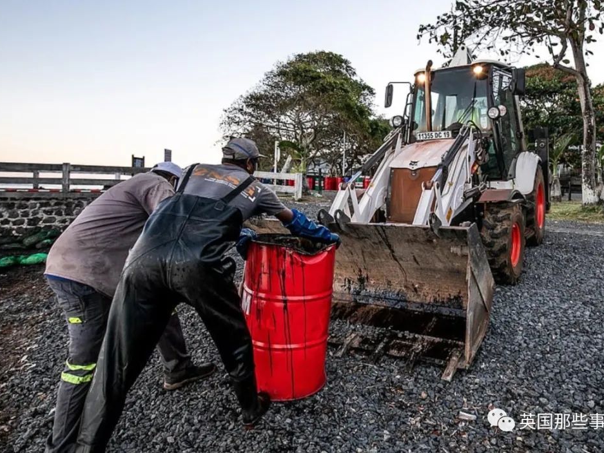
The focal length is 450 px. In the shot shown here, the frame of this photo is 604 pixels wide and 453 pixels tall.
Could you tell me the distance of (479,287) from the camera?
3423 mm

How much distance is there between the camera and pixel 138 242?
8.10 ft

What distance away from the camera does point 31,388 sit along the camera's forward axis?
12.2ft

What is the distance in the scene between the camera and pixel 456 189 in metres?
4.70

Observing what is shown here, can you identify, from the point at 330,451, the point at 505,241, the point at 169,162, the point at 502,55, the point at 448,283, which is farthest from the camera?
the point at 502,55

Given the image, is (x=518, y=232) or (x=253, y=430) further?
(x=518, y=232)

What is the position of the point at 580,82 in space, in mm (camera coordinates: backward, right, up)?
(-12664, 7827, 4061)

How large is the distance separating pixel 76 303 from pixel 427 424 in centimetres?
223

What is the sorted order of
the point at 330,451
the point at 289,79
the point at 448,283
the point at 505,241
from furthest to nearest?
1. the point at 289,79
2. the point at 505,241
3. the point at 448,283
4. the point at 330,451

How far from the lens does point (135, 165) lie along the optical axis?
1562cm

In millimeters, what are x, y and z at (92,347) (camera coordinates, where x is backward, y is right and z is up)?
(-2648, -1243, -718)

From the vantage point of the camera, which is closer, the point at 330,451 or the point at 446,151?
the point at 330,451

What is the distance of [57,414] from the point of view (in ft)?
8.39

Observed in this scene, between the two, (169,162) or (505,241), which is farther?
(505,241)

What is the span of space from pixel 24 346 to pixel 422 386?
4279 millimetres

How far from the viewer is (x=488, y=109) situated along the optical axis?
5832mm

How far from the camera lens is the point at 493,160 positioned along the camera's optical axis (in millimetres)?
6209

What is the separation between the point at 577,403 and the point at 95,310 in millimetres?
3065

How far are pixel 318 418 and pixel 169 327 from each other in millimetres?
1304

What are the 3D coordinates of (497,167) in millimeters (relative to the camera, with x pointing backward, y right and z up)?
(-6233, 2715, 823)

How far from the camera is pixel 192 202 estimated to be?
2.49m

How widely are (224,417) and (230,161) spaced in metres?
1.64

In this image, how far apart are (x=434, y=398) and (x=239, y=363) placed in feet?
4.39
